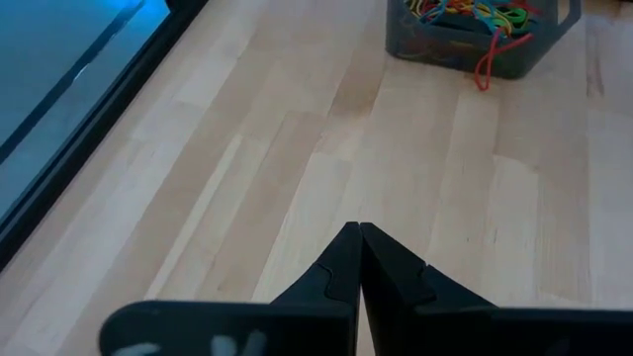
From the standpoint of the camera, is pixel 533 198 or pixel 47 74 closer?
pixel 533 198

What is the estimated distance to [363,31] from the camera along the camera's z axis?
0.434 m

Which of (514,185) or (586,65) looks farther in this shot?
(586,65)

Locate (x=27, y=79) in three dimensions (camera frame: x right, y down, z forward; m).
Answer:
(-1.481, -0.516, 1.609)

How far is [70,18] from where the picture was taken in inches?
71.40

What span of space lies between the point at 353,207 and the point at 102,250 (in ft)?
0.821

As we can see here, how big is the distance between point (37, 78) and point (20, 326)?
74.23 inches

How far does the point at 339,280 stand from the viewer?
66 mm

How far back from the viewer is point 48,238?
317mm

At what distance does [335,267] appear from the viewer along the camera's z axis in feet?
0.236

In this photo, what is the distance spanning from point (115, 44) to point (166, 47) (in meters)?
1.619

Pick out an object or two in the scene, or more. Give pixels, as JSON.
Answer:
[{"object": "rubber bands", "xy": [474, 12]}]

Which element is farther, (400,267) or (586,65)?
(586,65)

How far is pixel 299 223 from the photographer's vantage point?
1.034 feet

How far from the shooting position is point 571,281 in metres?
0.282

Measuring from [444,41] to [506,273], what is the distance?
0.260 m

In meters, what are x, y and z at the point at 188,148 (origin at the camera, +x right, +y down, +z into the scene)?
(-0.147, -0.037, 0.360)

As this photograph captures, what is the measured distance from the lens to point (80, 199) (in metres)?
0.336
